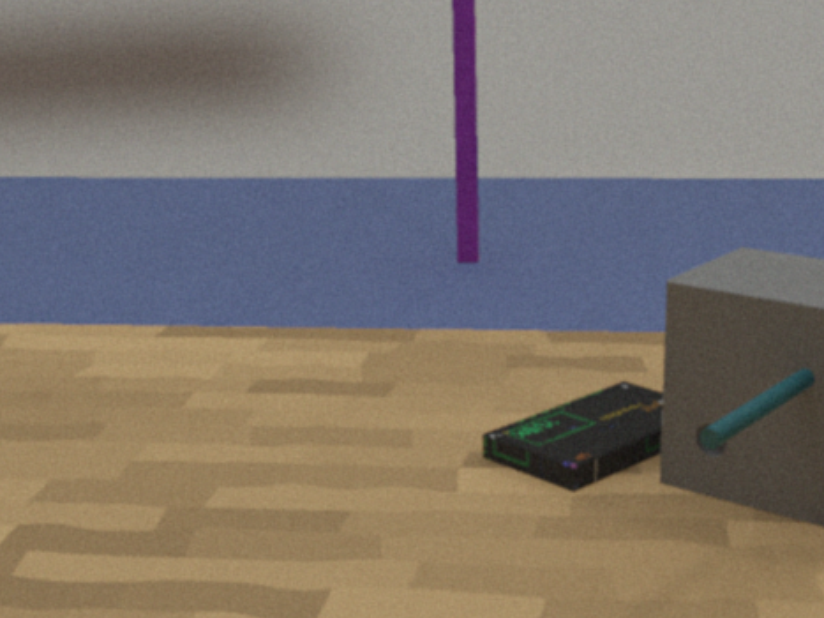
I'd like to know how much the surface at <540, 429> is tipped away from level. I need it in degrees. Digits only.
0
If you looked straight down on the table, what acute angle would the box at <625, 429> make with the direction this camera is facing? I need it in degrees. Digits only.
49
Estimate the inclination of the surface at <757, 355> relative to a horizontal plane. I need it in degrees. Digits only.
90
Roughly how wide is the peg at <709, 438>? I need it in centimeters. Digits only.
0.7
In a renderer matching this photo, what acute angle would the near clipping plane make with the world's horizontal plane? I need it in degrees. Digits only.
74
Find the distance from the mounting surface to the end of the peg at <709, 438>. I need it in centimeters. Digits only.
6.6
